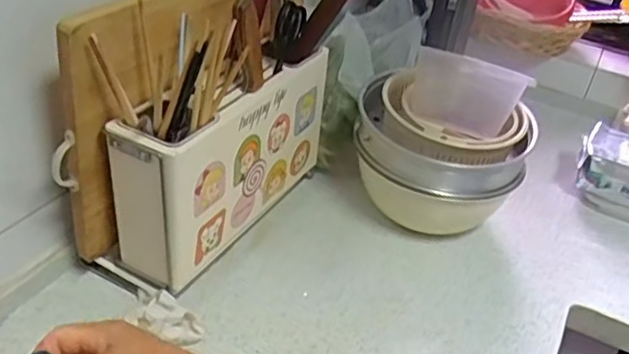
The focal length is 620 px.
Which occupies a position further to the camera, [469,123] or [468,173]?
[469,123]

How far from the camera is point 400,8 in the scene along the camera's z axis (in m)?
1.059

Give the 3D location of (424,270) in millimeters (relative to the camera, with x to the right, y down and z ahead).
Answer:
(154, 131, 863)

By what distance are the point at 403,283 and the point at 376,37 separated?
46.8 cm

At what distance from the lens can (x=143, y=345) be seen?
1.410ft

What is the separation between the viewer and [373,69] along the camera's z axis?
1.022m

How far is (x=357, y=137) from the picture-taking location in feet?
2.943

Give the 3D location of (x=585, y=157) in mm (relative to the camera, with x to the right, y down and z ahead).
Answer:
(448, -32, 1021)

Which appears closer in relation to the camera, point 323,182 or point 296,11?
point 296,11

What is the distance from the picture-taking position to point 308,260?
864 mm

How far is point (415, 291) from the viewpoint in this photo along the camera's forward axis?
2.723 ft

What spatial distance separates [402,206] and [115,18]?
0.461m

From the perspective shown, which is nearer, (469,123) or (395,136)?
(395,136)

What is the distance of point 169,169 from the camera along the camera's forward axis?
0.639 m

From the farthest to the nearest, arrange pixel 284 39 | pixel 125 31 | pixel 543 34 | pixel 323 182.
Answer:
pixel 543 34
pixel 323 182
pixel 284 39
pixel 125 31

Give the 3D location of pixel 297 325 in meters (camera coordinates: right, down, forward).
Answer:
(-0.021, 0.187, 0.777)

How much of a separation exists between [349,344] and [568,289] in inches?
13.52

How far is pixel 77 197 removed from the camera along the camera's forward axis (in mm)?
702

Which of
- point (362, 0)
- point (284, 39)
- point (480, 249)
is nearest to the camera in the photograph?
point (284, 39)

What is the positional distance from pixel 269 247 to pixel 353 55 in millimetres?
346

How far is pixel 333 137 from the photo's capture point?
1.019 m

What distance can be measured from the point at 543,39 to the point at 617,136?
27.7 centimetres

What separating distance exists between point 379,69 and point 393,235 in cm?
28.4
